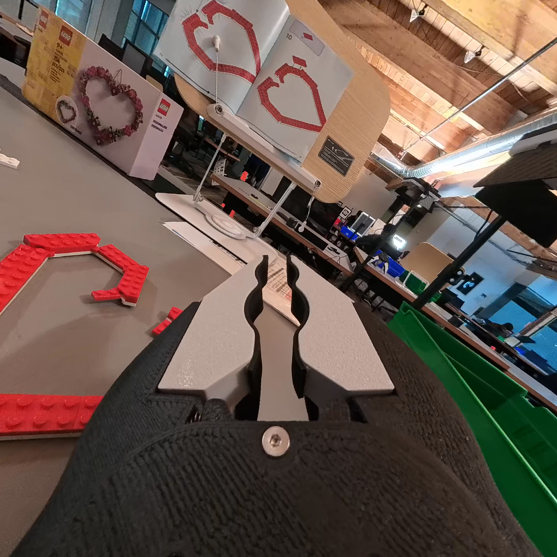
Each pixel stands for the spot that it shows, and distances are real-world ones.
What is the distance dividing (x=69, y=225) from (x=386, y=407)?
28.9cm

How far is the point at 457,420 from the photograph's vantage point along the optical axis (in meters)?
0.06

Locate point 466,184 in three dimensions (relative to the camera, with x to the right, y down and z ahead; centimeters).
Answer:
(351.7, -176.0, 440.3)

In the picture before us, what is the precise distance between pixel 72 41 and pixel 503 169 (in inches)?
27.72

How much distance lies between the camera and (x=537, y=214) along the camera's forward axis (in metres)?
0.43

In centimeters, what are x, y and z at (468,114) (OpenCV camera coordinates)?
(279.8, -241.1, 346.8)

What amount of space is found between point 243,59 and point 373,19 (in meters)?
4.71

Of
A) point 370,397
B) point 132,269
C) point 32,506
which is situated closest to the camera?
point 370,397

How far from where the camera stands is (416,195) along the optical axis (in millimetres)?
1426

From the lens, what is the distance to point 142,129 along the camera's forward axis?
0.37 meters

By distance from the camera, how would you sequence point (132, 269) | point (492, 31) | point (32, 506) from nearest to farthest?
point (32, 506), point (132, 269), point (492, 31)

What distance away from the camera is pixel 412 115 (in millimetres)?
4584

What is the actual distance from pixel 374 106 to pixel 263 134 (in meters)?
0.23

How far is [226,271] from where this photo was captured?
1.072 ft

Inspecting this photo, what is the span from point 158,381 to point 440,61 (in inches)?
199.41

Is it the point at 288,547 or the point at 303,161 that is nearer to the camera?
the point at 288,547

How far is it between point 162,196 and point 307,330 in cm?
41.1

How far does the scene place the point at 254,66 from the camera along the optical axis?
34.5cm

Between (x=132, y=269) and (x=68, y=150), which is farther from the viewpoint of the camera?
(x=68, y=150)

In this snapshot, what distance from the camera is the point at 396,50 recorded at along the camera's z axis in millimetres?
3400

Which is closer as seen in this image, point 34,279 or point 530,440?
point 34,279

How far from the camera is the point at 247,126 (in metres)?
0.35

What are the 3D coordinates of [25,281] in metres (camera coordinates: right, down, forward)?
(-0.160, 0.002, 0.148)
